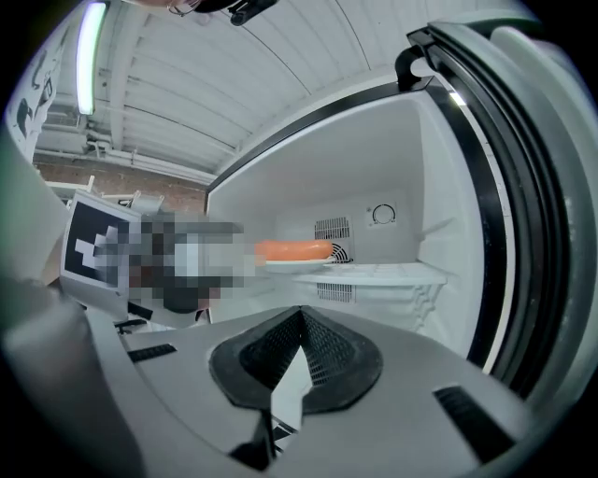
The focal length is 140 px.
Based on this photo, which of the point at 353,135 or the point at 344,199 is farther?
the point at 344,199

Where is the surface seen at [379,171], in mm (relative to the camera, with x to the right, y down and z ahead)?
(118, -97, 183)

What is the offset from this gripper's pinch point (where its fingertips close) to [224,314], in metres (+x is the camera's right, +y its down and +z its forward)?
(-0.159, 0.117, 0.160)

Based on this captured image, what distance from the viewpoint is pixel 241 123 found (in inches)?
63.30

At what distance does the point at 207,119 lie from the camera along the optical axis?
139.6 centimetres

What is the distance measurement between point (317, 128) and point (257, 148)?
0.094 metres

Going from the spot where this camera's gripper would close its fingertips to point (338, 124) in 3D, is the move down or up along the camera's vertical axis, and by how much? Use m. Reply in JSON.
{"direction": "up", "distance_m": 0.163}

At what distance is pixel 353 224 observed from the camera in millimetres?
296

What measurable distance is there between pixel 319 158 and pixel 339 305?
303 mm

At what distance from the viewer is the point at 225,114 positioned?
1.398 m

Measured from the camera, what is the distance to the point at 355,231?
0.293 m

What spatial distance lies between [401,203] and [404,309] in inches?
8.17

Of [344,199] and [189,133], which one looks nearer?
[344,199]

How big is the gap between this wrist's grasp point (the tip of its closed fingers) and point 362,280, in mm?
69

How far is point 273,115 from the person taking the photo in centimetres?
153.2

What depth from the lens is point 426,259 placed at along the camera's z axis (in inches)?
5.60

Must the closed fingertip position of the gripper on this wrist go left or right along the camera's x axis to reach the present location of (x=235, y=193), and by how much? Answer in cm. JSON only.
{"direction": "left", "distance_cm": 12.4}

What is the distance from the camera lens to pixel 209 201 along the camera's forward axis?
0.269 meters

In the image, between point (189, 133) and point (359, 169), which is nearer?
point (359, 169)

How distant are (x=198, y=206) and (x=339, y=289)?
3.028 m

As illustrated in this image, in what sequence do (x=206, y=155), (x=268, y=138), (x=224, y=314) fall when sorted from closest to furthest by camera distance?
1. (x=268, y=138)
2. (x=224, y=314)
3. (x=206, y=155)

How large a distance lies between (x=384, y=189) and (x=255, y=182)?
23.7 centimetres

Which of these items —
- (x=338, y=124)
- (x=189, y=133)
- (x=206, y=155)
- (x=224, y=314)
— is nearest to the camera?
(x=338, y=124)

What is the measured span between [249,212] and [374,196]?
0.960 ft

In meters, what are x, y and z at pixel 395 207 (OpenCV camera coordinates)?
(0.187, -0.057, 0.244)

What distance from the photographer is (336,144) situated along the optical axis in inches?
5.56

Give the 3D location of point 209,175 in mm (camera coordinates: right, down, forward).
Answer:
(-1693, -1138, 2258)
